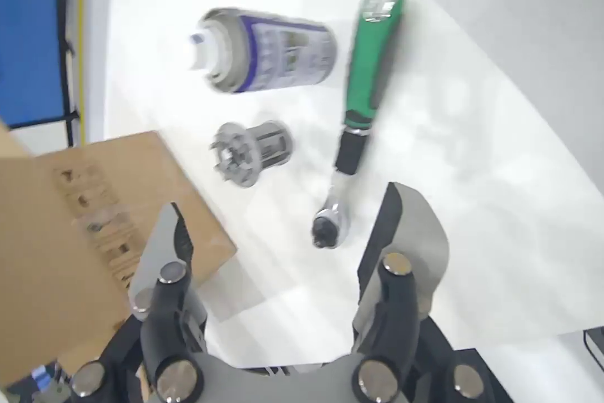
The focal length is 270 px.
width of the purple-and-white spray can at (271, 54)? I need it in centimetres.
Measured across, the purple-and-white spray can at (271, 54) comes to 4.4 cm.

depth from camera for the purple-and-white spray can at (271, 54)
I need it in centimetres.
In camera coordinates, the purple-and-white spray can at (271, 54) has a depth of 15.3 cm.

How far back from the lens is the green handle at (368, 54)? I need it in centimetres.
The green handle at (368, 54) lies at roughly 17.0 cm from the camera.

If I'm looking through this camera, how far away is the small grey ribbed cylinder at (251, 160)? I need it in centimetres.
From the viewpoint of this photo, the small grey ribbed cylinder at (251, 160) is 22.6 cm away.

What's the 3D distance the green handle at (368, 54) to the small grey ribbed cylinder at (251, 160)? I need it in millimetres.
Straight-line distance, the green handle at (368, 54) to the small grey ribbed cylinder at (251, 160): 119 mm.

